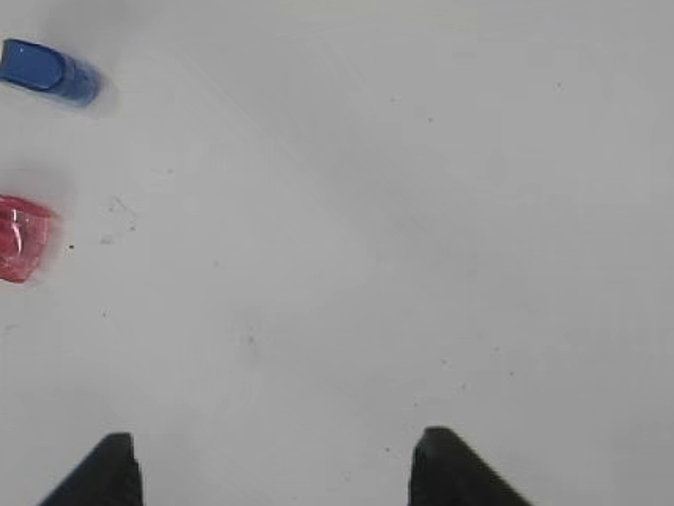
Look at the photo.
| the blue pencil sharpener aperture needed (inches) | 0.7 |
